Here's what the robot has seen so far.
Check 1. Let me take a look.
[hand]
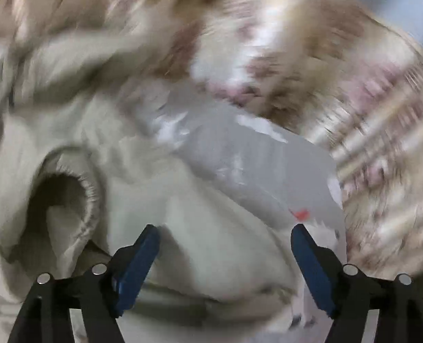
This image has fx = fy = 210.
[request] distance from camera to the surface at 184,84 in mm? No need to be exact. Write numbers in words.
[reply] two hundred seventy-five millimetres
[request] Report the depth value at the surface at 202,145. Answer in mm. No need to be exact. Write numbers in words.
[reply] two hundred twenty-five millimetres
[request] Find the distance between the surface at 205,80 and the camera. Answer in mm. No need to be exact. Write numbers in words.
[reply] four hundred four millimetres
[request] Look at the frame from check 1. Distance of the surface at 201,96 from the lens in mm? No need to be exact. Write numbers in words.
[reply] two hundred seventy millimetres
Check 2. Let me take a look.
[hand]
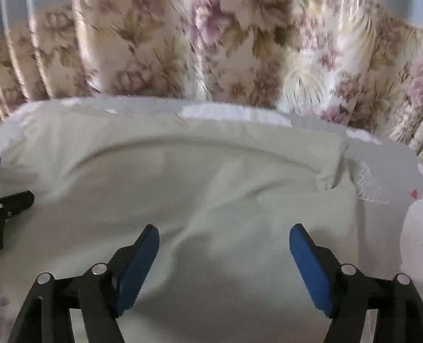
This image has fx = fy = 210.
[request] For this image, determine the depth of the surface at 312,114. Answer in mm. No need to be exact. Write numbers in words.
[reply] four hundred one millimetres
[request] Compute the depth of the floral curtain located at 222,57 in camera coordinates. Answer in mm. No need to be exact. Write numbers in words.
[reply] three hundred fifty-three millimetres
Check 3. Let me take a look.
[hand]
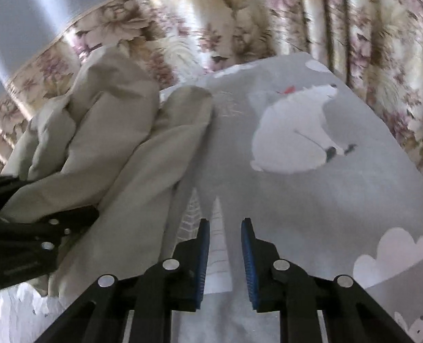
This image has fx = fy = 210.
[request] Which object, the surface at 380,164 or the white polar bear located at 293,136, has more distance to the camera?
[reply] the white polar bear located at 293,136
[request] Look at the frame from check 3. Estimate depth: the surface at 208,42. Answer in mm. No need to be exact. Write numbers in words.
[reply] three hundred seventy-four millimetres
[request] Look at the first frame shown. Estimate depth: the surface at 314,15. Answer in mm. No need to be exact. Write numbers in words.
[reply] two hundred seven millimetres
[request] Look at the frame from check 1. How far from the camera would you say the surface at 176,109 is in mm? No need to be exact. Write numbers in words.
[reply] two hundred forty-two millimetres
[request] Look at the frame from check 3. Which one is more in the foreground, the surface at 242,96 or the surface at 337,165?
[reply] the surface at 337,165
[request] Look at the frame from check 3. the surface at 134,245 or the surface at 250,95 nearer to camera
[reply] the surface at 134,245
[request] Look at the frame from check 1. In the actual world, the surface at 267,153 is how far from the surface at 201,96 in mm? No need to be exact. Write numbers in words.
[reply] one hundred fifteen millimetres
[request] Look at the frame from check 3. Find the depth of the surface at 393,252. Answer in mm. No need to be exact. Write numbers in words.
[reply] one hundred three millimetres
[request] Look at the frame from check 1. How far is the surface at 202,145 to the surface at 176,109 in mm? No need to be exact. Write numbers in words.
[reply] fifty-nine millimetres
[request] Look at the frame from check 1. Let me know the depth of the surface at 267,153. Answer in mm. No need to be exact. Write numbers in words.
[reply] two hundred fifty millimetres
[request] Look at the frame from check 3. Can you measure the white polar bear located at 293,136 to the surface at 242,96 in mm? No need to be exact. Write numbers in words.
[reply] one hundred ten millimetres
